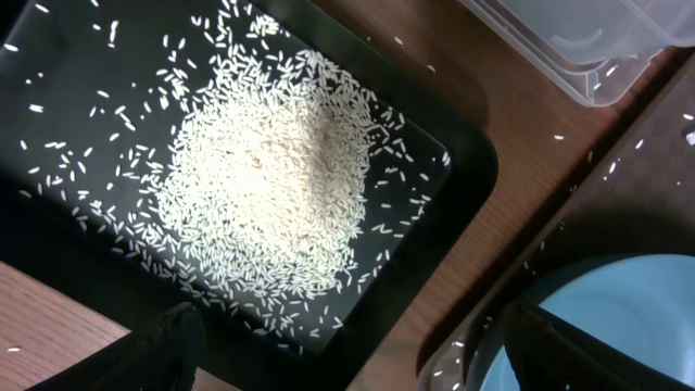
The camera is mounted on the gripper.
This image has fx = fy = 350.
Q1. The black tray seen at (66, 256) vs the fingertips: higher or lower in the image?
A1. Higher.

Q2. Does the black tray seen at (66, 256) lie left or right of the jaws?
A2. Left.

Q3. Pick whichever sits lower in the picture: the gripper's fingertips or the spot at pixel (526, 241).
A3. The gripper's fingertips.

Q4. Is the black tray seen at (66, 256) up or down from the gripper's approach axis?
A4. Down.

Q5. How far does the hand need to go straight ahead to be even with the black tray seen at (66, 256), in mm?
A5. About 88 millimetres.

